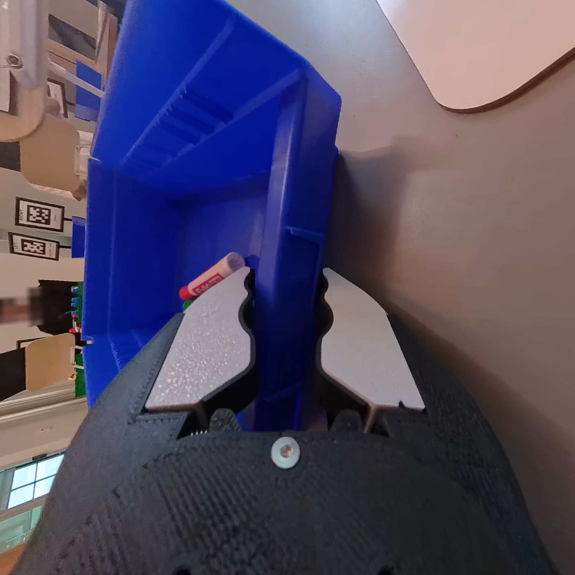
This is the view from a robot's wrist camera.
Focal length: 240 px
Input: the depth at the blue bin @ [286, 217]?
Output: about 10.1 cm
Input: Give the depth of the surface at [207, 63] relative to the camera.
Output: about 10.3 cm
Input: At what distance from the camera does the surface at [480, 96] appear?
Output: about 9.1 cm
Input: If I drew a straight line from the blue bin @ [286, 217] to the surface at [526, 310], how long would it be?
Output: about 9.2 cm
